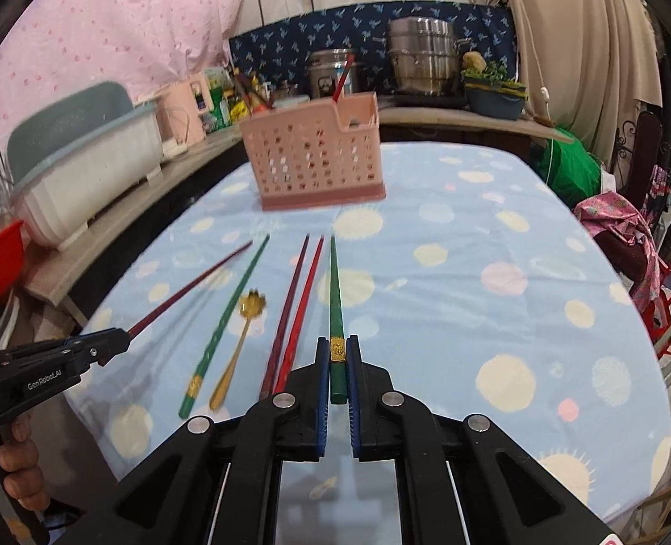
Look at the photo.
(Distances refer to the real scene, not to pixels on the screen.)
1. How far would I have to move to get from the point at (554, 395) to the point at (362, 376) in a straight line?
Best guess: 16.1 cm.
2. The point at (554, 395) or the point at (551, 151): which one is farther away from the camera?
The point at (551, 151) is further.
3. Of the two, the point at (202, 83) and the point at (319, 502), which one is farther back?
I think the point at (202, 83).
